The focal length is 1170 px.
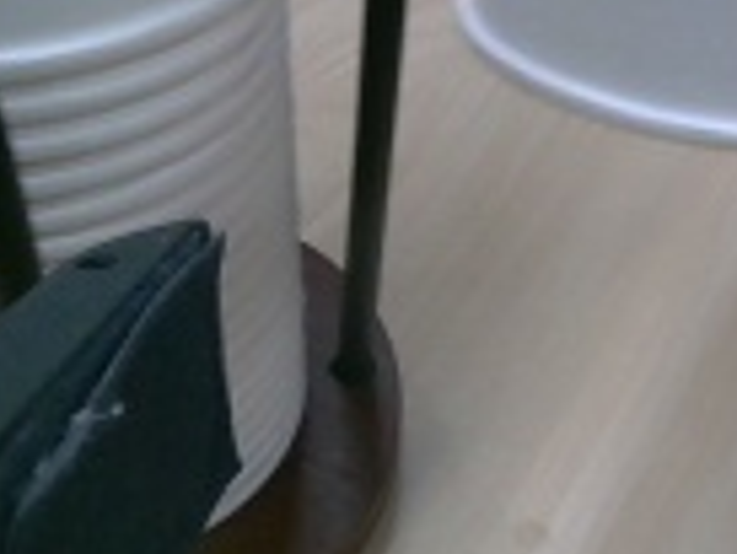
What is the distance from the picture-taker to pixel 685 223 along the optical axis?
0.283 meters

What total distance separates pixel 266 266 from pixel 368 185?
0.079 ft

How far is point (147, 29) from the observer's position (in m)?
0.135

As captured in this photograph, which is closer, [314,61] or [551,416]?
[551,416]

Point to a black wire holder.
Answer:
(379, 51)

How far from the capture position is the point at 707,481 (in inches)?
9.06

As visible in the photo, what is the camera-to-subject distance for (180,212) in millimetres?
156

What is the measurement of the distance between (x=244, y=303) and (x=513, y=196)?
0.123m

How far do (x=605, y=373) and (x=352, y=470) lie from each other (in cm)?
6.5

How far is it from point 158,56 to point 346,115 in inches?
6.74

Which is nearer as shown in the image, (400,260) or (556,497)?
(556,497)

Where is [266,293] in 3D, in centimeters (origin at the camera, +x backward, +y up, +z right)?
(-18.4, -0.2, -1.5)

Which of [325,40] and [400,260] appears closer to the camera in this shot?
[400,260]

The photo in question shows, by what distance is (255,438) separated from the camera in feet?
0.661

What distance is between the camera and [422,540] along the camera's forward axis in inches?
8.64

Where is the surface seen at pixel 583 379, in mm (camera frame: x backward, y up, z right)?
(-247, -22, 46)

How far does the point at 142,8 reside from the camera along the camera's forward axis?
0.134m

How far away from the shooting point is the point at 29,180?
14.1cm
